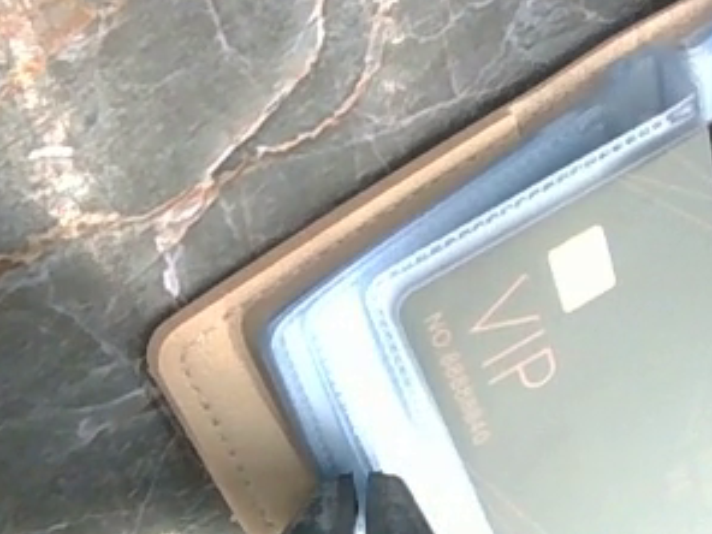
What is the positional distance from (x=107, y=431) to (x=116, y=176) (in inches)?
1.25

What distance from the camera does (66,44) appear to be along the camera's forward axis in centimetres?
11.0

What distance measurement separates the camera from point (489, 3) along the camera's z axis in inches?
5.44

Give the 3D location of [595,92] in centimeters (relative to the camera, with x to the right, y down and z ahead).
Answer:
(3.4, -2.5, 15.1)

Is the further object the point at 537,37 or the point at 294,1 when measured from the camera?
the point at 537,37

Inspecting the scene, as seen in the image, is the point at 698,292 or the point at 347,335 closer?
the point at 347,335

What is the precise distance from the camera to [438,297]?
138 mm

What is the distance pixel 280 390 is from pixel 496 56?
53 mm

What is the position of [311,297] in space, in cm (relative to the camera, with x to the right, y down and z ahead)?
(-0.6, 0.4, 13.3)

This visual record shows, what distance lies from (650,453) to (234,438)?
70 mm

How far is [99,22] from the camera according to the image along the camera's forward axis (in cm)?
11.1

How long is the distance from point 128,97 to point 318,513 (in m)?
0.052

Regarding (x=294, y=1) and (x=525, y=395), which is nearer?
(x=294, y=1)

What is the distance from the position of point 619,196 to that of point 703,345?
3.3 cm

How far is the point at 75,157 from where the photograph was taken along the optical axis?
4.48 inches

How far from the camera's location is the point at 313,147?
0.428ft

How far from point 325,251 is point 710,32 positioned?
0.069 meters

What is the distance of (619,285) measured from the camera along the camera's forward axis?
0.493 ft

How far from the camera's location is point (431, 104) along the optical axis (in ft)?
0.455

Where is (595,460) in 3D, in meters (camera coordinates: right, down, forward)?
(0.038, 0.030, 0.161)

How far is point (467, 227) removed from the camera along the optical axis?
0.452 ft
